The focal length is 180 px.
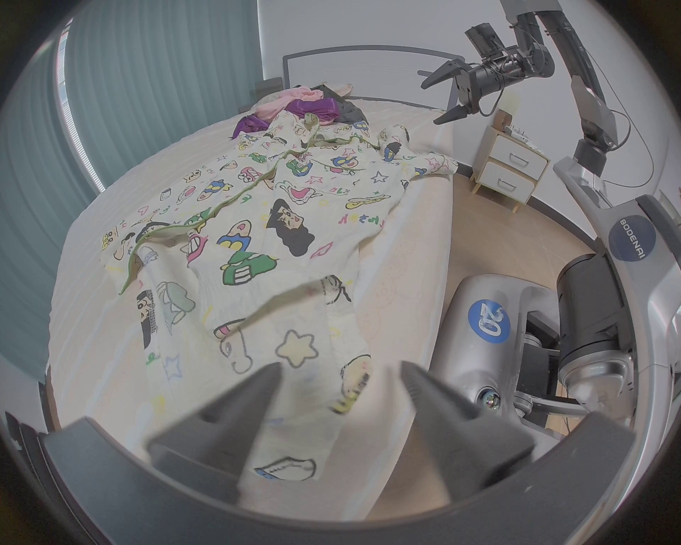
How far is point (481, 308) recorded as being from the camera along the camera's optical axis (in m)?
0.30

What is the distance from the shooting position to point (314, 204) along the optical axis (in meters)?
0.19

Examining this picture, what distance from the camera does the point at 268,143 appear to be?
0.35 m

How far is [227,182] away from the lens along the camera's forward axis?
22.8 centimetres

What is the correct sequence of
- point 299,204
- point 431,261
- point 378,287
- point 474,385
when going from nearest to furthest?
point 378,287 → point 431,261 → point 299,204 → point 474,385

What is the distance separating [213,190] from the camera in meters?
0.24

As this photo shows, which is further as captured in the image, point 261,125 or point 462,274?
point 462,274

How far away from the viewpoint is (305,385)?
92mm

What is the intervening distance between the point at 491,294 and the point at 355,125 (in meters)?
0.46

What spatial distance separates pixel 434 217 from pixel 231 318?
227 millimetres

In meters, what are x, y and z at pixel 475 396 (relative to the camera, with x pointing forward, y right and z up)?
(0.206, 0.205, -0.188)

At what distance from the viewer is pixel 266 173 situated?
0.23 meters

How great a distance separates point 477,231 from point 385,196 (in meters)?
0.94

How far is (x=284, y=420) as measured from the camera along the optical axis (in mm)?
80

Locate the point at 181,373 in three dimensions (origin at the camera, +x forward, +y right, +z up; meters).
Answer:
(0.086, -0.102, -0.065)

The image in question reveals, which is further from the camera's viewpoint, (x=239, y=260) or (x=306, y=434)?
(x=239, y=260)

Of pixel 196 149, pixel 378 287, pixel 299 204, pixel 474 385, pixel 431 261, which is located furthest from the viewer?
pixel 196 149

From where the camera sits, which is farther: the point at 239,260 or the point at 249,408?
the point at 239,260

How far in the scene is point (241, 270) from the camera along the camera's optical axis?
0.13 m

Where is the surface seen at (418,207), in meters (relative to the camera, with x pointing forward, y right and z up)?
(0.200, 0.092, 0.077)

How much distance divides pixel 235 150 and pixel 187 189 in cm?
16.1

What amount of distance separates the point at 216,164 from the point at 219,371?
407mm

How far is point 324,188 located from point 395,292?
0.502 feet
